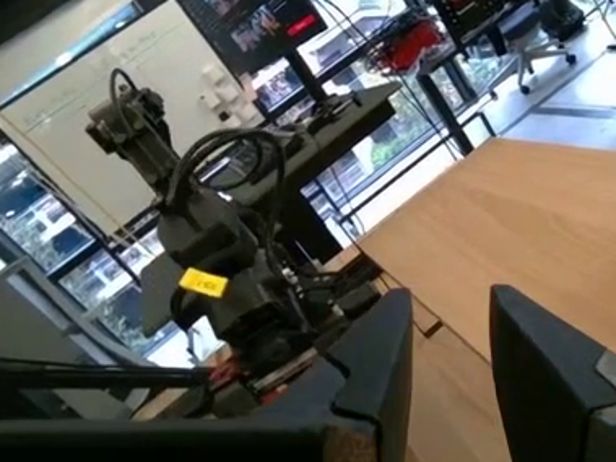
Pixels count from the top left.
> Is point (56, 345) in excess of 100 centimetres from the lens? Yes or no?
Yes.
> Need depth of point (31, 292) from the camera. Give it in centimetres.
I'd say 205.8 centimetres.
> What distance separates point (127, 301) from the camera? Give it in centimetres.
Its depth is about 344.3 centimetres.
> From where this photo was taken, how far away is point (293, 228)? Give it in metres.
It's roughly 1.191 metres from the lens.
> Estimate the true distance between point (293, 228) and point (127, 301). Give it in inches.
Roughly 99.1 inches.
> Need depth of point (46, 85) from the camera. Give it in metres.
About 3.087 metres from the camera.
